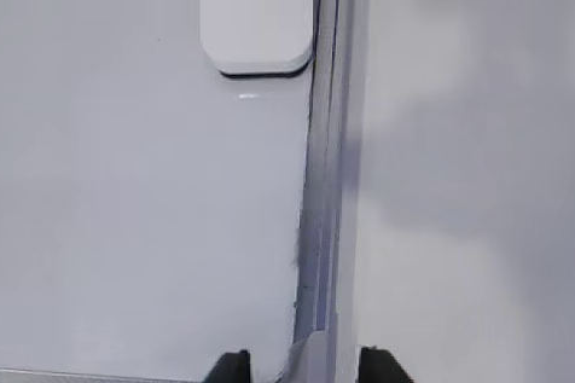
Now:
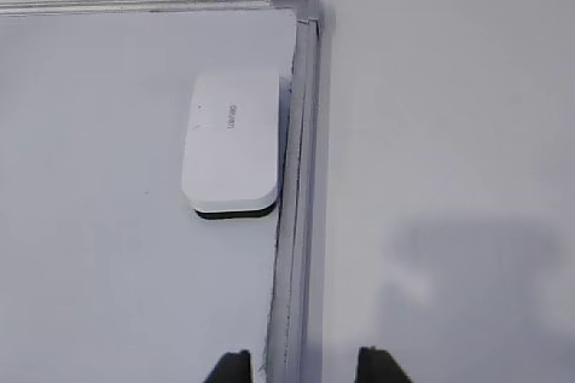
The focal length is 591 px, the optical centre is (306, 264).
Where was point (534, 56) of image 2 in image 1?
out of view
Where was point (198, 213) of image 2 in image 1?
[222, 73]
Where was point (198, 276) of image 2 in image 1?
[224, 152]
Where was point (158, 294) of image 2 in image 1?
[182, 172]
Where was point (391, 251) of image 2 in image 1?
[438, 126]
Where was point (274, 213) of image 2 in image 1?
[307, 74]
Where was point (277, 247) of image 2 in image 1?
[310, 118]
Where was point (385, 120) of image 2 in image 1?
out of view
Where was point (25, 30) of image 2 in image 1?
out of view
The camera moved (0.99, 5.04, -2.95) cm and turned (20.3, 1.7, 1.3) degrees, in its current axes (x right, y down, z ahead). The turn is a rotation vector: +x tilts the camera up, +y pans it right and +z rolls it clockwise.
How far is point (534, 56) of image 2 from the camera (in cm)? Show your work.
In image 1: out of view, so can't triangulate
Depth ≈ 47.5 cm
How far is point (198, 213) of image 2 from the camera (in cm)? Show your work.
In image 1: (222, 73)
Lens distortion: small
With the camera's turn undone = (222, 73) rotated by (-20.3, -1.7, -1.3) degrees = (206, 290)
Disparity in y = 290 - 213 = 77 px
Pixels from centre = 290 - 264 = 26 px
Depth = (focal length · move down - pixels from centre · move ahead) / disparity = (591 · 5.04 - 26 · (-2.95)) / 77 = (2978.64 - (-76.7)) / 77 = 3055.34 / 77 = 39.7 cm
